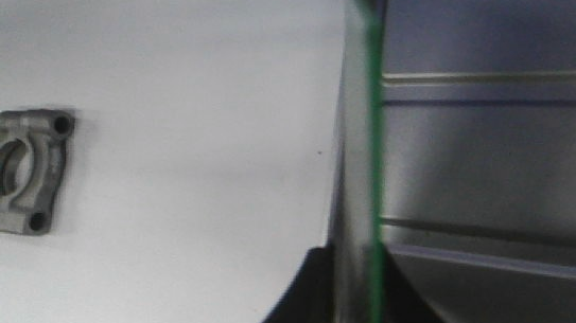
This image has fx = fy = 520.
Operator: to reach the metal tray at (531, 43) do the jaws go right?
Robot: yes
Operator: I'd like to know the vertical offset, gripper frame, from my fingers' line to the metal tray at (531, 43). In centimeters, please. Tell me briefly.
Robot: Should be 4.4 cm up.
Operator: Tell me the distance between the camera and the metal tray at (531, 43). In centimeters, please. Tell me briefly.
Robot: Roughly 15.3 cm from the viewpoint.
